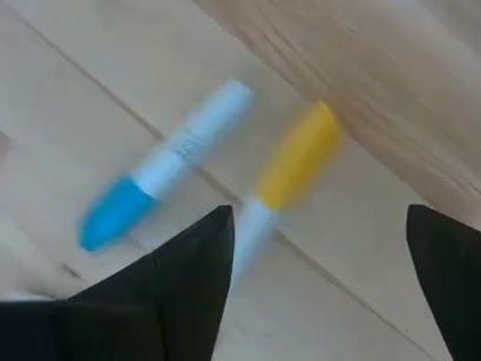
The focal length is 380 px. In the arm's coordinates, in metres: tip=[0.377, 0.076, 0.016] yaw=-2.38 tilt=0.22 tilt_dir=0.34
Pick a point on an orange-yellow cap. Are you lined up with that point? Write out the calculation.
Orange-yellow cap: pixel (307, 149)
Spot straight below the gripper: (327, 189)
Error right in the image: about -0.006 m
Error up in the image: about 0.015 m
Image right, in the arm's axes = (cos(yaw), sin(yaw)) = (cos(-2.38), sin(-2.38)) = (-0.724, -0.690)
Image up, in the arm's axes = (-sin(yaw), cos(yaw)) = (0.690, -0.724)
Move = error right * image right + error up * image up = -0.006 * (-0.724, -0.690) + 0.015 * (0.690, -0.724) = (0.015, -0.007) m
New position = tip + move = (0.377, 0.076) + (0.015, -0.007) = (0.392, 0.069) m
Distance to move = sqrt(0.015^2 + (-0.007)^2) = 0.017 m
Lined up (within 0.02 m)? 0.017 < 0.02, so yes
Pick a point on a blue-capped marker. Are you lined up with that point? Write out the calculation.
Blue-capped marker: pixel (133, 197)
Spot straight below the gripper: (327, 189)
Error right in the image: about -0.066 m
Error up in the image: about -0.004 m
Image right, in the arm's axes = (cos(yaw), sin(yaw)) = (cos(-2.38), sin(-2.38)) = (-0.724, -0.690)
Image up, in the arm's axes = (-sin(yaw), cos(yaw)) = (0.690, -0.724)
Move = error right * image right + error up * image up = -0.066 * (-0.724, -0.690) + (-0.004) * (0.690, -0.724) = (0.045, 0.048) m
New position = tip + move = (0.377, 0.076) + (0.045, 0.048) = (0.422, 0.124) m
Distance to move = sqrt(0.045^2 + 0.048^2) = 0.066 m
Lined up (within 0.02 m)? 0.066 >= 0.02, so no
